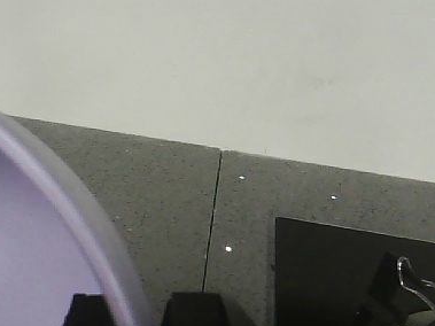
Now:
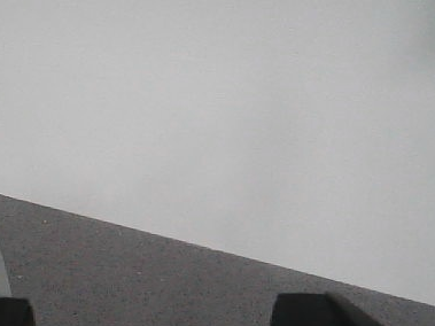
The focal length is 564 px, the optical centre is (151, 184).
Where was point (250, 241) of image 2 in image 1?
[28, 101]
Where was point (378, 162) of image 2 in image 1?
[139, 8]
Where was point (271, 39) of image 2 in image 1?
out of view
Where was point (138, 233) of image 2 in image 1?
out of view
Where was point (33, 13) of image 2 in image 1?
out of view
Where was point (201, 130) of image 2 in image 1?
out of view
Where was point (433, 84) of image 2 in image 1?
out of view
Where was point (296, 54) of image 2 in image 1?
out of view
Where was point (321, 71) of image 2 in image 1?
out of view
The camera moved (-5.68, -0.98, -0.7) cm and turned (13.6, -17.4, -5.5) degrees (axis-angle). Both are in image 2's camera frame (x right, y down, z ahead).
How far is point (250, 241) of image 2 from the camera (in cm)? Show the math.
In image 1: (28, 101)
Lens distortion: small
Corrected for the turn = (28, 101) rotated by (-13.6, 17.4, 5.5) degrees = (204, 234)
Parallax in x = 204 - 250 = -46 px
Pixels from centre = 204 - 151 = 53 px
Depth = (focal length × move right - pixels from centre × move ahead) / parallax = (564 × (-5.68) - 53 × (-0.7)) / (-46) = (-3203.52 - (-37.1)) / (-46) = -3166.42 / (-46) = 68.8 cm
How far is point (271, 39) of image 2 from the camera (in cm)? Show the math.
In image 1: out of view, so can't triangulate
Depth ≈ 57.5 cm
